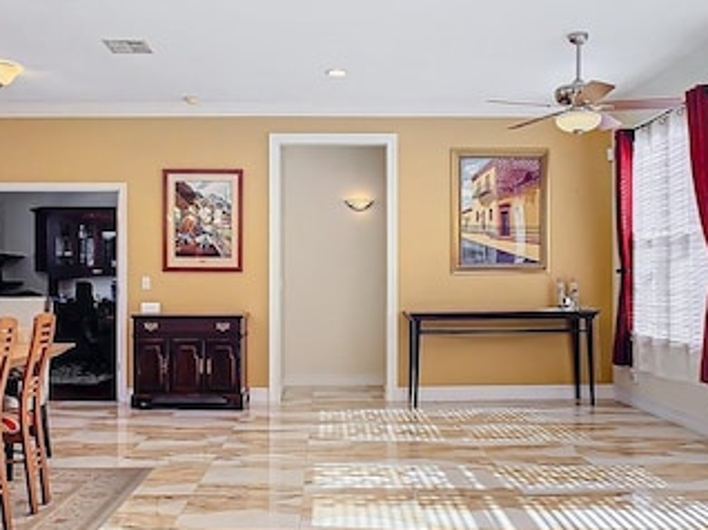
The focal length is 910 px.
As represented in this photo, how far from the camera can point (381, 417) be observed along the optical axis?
767cm

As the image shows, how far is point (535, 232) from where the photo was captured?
8.72 m

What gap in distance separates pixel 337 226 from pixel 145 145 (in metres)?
2.54

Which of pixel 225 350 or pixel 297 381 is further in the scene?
pixel 297 381

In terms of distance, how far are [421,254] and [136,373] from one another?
9.36 feet

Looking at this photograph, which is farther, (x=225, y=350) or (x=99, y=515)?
(x=225, y=350)

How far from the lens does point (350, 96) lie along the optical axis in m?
8.25

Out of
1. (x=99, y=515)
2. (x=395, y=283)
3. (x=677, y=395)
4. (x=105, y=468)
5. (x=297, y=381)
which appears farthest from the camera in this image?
(x=297, y=381)

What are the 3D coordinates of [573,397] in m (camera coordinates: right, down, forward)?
(2.05, 1.25, 8.59)

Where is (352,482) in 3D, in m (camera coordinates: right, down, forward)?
(-0.01, 1.22, 5.07)

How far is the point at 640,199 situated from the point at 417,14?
2.96 metres

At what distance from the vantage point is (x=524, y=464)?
5.58 metres

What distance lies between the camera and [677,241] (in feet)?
23.0

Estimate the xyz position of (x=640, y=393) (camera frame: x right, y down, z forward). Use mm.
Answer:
(2505, 1128, 8055)

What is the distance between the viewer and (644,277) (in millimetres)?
7672

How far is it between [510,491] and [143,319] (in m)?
4.40

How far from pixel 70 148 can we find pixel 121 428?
2964 millimetres

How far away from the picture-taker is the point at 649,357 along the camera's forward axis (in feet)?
25.0

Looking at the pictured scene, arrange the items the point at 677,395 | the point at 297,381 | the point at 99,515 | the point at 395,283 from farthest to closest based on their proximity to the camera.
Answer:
the point at 297,381, the point at 395,283, the point at 677,395, the point at 99,515

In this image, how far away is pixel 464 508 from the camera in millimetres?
4447

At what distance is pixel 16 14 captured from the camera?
19.1 feet

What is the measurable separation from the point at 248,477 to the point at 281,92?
3.97m
